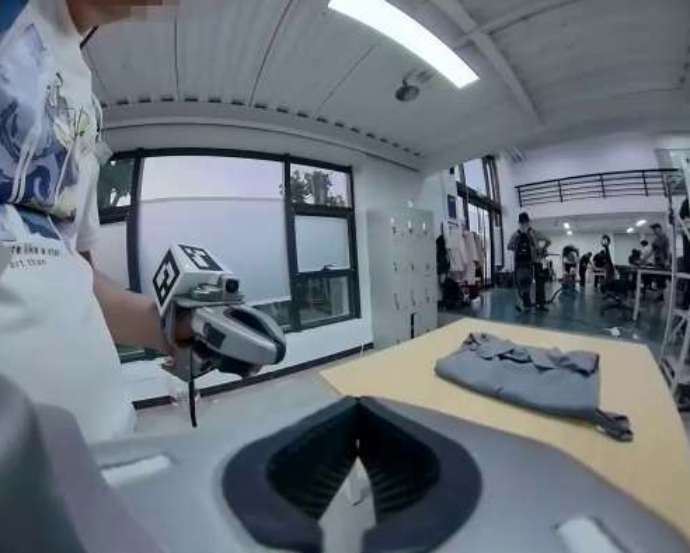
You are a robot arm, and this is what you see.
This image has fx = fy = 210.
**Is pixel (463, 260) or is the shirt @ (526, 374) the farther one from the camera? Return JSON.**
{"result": "pixel (463, 260)"}

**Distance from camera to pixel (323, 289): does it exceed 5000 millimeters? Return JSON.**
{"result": false}

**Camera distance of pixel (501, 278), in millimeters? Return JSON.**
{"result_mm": 5232}

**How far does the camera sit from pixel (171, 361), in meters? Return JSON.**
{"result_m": 0.220}

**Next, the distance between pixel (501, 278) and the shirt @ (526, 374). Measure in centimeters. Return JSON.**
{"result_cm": 622.1}

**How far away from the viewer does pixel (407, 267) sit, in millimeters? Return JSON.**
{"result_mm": 2522}

